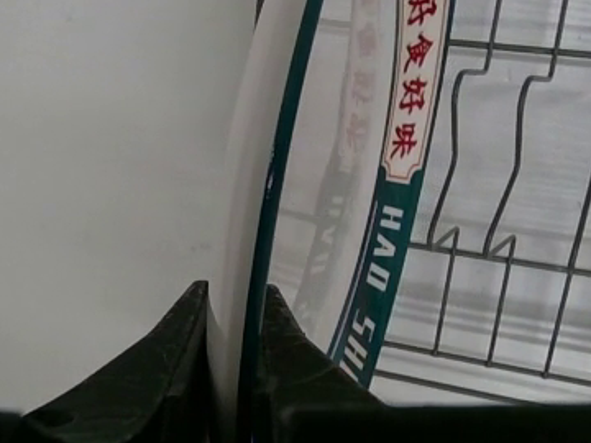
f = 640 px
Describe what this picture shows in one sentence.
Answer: A dark gripper holds the edge of a white plate with a green rim and red Chinese characters, with a metal wire rack beside it on a pale surface.
what is distance between the green-rimmed plate at (404,118) and pixel (508,223)
Answer in a sentence.
Answer: The distance of the green-rimmed plate at (404,118) from pixel (508,223) is about 0.158 m.
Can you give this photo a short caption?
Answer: Gripper holding a plate beside a wire rack
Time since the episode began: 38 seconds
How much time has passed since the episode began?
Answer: 38 seconds
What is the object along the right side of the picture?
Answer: It is a metal wire rack.
